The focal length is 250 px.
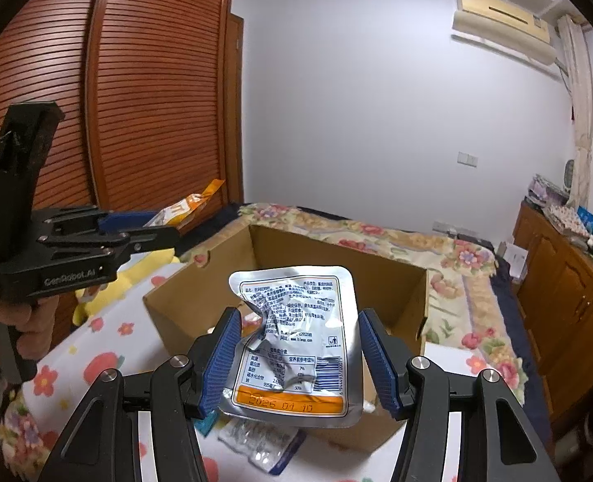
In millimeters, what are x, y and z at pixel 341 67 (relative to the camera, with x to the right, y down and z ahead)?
(341, -1342, 1605)

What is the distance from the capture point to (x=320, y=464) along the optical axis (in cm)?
19.5

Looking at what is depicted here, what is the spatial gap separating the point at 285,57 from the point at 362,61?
639mm

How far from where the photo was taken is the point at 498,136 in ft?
4.392

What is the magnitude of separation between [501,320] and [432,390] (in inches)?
39.06

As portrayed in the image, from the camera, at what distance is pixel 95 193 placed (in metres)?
0.652

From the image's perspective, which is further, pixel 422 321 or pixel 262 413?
pixel 422 321

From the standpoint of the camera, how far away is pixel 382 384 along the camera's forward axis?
7.5 centimetres

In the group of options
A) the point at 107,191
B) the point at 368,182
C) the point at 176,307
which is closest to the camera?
the point at 176,307

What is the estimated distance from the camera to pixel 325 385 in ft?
0.314

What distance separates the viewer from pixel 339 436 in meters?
0.202

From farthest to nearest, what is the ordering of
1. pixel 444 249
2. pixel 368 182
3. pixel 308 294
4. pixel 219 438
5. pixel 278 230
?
1. pixel 368 182
2. pixel 444 249
3. pixel 278 230
4. pixel 219 438
5. pixel 308 294

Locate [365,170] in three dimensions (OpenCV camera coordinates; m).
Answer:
(0.553, -0.566, 1.920)

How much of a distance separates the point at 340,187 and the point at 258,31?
1626 millimetres

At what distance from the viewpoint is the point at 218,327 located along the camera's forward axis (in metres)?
0.097

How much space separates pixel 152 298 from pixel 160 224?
124mm

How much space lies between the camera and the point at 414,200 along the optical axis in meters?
1.870

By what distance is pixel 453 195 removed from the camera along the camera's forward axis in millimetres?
1711

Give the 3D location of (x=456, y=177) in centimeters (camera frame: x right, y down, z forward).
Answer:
(124.0, -49.8, 163.9)

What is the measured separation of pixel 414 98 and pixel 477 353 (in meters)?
1.710

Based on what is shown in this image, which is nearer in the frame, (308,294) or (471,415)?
(471,415)

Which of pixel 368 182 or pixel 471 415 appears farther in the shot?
pixel 368 182

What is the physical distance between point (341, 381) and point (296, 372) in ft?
0.067
